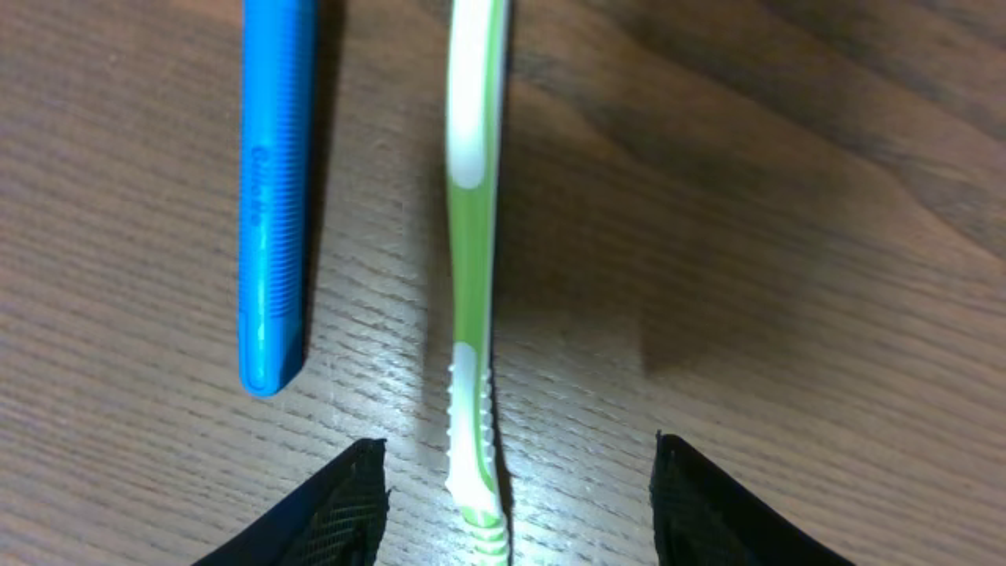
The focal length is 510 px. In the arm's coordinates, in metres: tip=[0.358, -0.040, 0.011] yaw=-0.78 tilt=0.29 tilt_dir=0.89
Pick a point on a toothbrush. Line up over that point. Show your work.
Toothbrush: pixel (477, 65)
Where the gripper would land: (505, 416)
Gap right in the image ≈ -0.005 m
Gap up in the image ≈ 0.074 m
Image right, in the arm's axes = (cos(yaw), sin(yaw)) = (cos(-0.78), sin(-0.78)) = (0.711, -0.703)
Image up, in the arm's axes = (-sin(yaw), cos(yaw)) = (0.703, 0.711)
Move = gap right · image right + gap up · image up = -0.005 · (0.711, -0.703) + 0.074 · (0.703, 0.711) = (0.048, 0.056) m
New position = tip + move = (0.358, -0.040) + (0.048, 0.056) = (0.406, 0.016) m
Length of the move = √(0.048² + 0.056²) = 0.074 m
Already lined up (within 0.02 m)? 0.074 ≥ 0.02, so no
